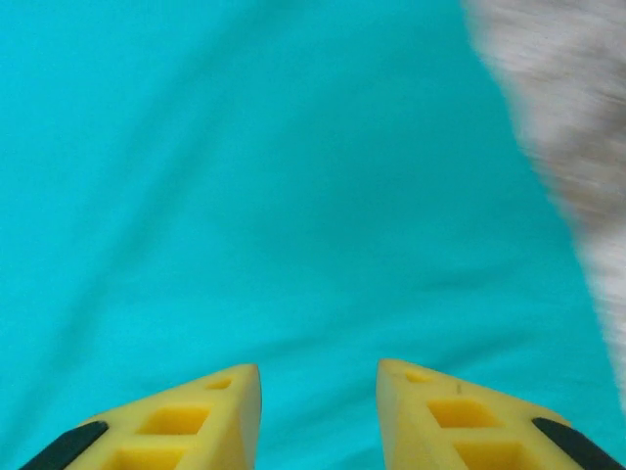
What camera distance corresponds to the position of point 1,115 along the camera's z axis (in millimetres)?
215

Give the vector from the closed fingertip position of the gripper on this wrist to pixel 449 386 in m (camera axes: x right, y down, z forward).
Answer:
(0.026, -0.005, -0.018)

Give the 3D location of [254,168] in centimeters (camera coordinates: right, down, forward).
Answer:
(-3.0, -3.3, 19.0)

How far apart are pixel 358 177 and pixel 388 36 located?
0.070 metres

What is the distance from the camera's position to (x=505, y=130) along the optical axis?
171 millimetres

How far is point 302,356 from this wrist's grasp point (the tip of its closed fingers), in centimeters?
9.1

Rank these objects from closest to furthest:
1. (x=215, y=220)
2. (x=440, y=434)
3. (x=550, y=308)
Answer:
1. (x=440, y=434)
2. (x=550, y=308)
3. (x=215, y=220)

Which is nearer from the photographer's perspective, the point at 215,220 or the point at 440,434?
the point at 440,434

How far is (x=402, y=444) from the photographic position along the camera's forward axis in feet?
0.227

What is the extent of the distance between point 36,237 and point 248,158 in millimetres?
125

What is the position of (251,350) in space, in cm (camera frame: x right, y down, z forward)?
(-3.0, 5.6, 18.5)

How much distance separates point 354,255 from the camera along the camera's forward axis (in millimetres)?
180

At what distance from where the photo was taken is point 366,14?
18.5cm

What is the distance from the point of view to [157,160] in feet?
0.642

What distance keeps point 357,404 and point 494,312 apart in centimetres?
7.5

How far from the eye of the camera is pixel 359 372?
17.7cm

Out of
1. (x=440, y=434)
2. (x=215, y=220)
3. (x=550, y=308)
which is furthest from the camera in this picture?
(x=215, y=220)

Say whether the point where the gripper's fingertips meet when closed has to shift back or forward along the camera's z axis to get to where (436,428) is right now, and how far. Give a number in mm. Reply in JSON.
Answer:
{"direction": "back", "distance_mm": 32}

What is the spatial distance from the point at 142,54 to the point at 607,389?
0.272 m

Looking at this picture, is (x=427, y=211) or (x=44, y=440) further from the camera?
(x=44, y=440)

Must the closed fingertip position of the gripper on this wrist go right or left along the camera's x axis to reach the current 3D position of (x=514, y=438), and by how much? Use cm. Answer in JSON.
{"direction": "right", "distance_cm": 3.0}

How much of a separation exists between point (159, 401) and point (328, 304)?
0.376 ft

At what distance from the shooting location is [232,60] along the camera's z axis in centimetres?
19.5

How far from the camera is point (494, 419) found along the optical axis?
0.065 meters

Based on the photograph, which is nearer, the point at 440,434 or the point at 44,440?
the point at 440,434

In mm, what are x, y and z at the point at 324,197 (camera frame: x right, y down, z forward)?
(5, -18, 184)

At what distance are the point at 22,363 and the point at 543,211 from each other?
0.893 feet
